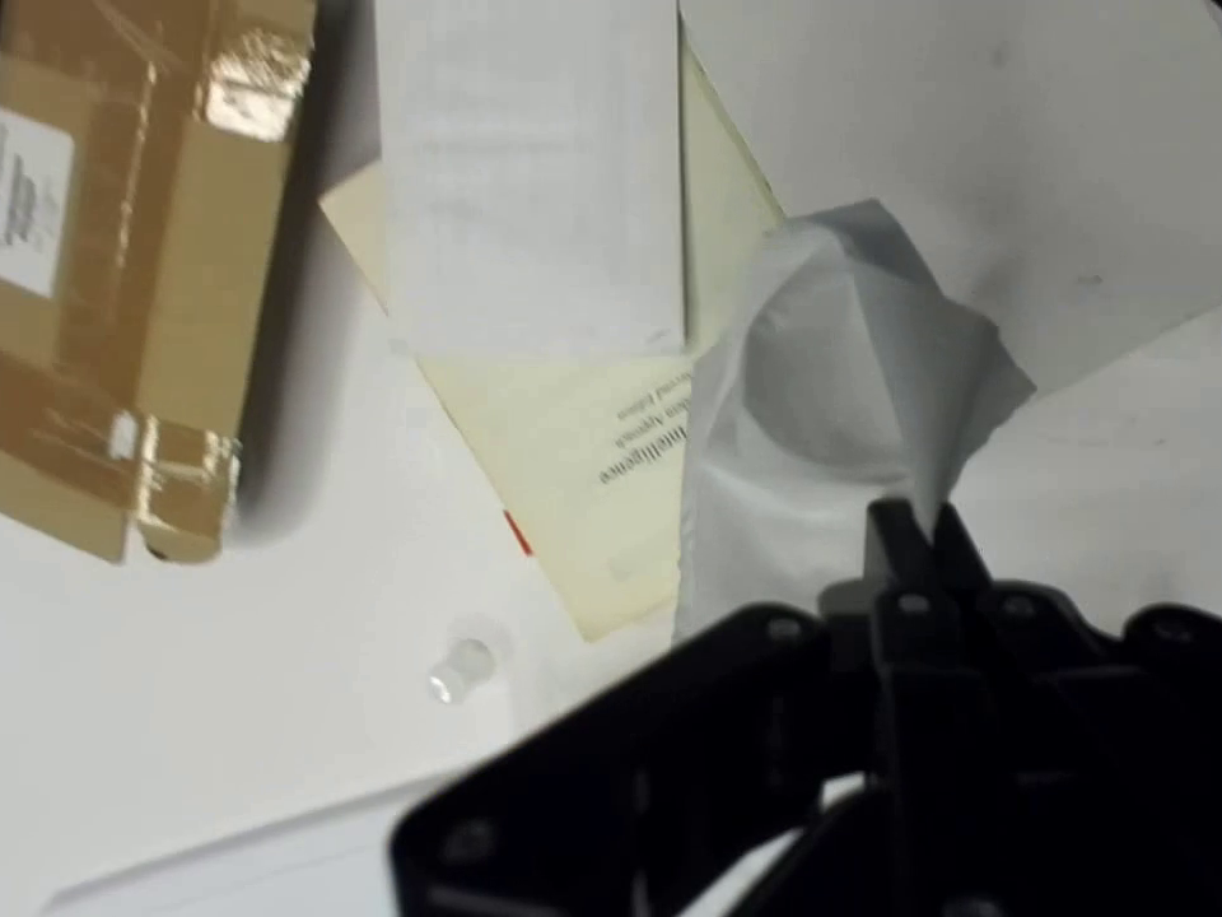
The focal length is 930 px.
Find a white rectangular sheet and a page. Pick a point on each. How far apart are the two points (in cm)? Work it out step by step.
White rectangular sheet: pixel (531, 87), depth ≈ 41.3 cm
Page: pixel (570, 424), depth ≈ 43.8 cm
Difference across the image ≈ 14.9 cm
Depth difference = 43.8 - 41.3 = 2.5 cm
Distance = sqrt(difference across the image^2 + depth difference^2) = sqrt(14.9^2 + 2.5^2) = 15.1 cm
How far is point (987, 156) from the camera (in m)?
0.392
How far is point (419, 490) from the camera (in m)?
0.478
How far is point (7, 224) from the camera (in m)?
0.427
